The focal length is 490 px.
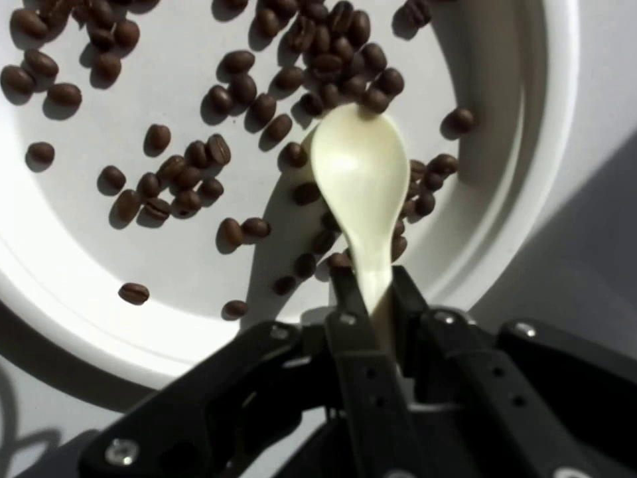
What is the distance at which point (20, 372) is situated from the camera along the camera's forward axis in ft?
0.646

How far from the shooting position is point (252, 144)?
179mm

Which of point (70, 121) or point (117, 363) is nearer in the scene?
point (70, 121)

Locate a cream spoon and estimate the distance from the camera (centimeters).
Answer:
[359, 166], 17.6 centimeters

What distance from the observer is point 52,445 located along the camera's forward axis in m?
0.213

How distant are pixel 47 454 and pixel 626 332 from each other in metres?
0.277

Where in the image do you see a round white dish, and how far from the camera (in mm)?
[47, 265], 177 mm

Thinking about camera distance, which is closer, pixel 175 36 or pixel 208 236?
pixel 175 36

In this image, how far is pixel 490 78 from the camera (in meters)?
0.179

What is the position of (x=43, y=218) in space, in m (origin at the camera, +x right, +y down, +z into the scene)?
(-0.102, -0.008, 0.173)

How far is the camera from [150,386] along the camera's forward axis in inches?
7.72

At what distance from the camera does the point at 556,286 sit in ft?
0.740

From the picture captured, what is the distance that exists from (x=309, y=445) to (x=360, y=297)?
0.200 feet

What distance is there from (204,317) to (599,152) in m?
0.175

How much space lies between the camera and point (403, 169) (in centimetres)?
17.7

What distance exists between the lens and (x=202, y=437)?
0.088 m

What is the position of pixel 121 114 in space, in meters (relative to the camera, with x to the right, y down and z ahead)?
(-0.069, -0.044, 0.167)

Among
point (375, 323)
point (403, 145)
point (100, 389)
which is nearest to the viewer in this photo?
point (375, 323)

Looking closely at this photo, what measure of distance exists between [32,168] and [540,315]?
0.221m
